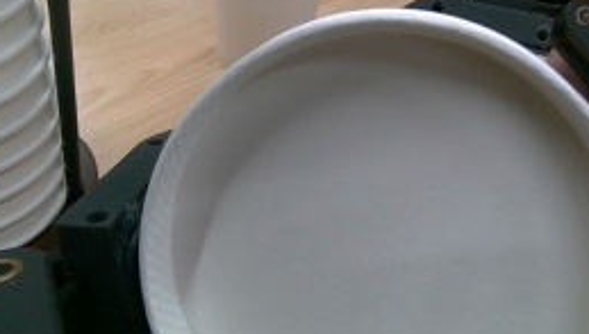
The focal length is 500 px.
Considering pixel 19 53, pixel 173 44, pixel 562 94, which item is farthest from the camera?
pixel 173 44

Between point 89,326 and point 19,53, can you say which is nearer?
point 89,326

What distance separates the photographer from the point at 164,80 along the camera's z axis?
1.070ft

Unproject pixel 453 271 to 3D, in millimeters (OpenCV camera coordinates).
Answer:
(25, 16, 76)

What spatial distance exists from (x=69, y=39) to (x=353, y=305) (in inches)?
6.04

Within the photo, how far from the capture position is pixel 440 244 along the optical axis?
7.6 cm

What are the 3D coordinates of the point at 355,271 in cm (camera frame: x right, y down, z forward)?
(1.0, 1.6, 7.8)

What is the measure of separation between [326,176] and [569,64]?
0.083 m

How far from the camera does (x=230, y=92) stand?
71 millimetres

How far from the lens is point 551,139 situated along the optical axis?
0.231 feet

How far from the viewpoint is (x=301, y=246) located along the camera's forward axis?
79mm

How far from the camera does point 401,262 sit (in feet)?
0.252

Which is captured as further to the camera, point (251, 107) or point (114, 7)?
point (114, 7)

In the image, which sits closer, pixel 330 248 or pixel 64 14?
pixel 330 248

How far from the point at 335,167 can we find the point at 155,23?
0.332 meters

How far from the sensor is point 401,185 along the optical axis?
0.076 m

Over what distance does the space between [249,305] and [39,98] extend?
0.486ft

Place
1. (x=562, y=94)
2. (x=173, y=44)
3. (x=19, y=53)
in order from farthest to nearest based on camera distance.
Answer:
(x=173, y=44) → (x=19, y=53) → (x=562, y=94)

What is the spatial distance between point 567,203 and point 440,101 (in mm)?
25

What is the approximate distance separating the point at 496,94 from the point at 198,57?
30.2cm

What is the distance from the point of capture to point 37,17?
17.9 centimetres

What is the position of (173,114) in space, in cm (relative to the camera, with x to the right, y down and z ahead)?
(-7.2, -3.2, 30.5)

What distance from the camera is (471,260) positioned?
0.247 feet
